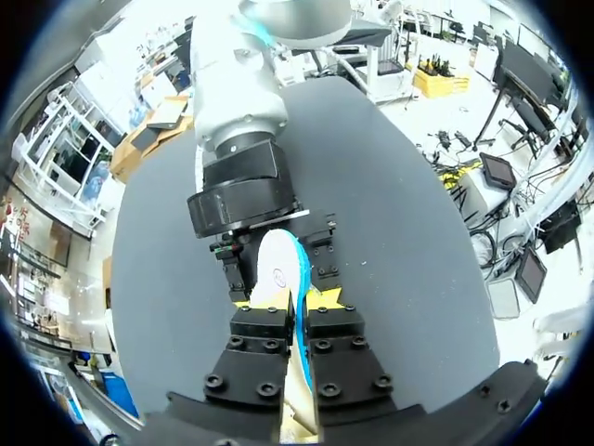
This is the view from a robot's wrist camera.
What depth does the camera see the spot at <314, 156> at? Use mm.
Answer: Roughly 288 millimeters
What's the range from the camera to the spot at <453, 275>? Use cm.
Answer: Roughly 17.7 centimeters
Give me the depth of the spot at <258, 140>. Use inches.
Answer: Roughly 6.2 inches
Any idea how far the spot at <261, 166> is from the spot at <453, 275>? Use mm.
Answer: Roughly 246 millimeters
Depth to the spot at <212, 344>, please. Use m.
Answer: Roughly 0.202 meters
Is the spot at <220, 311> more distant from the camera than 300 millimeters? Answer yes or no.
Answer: No
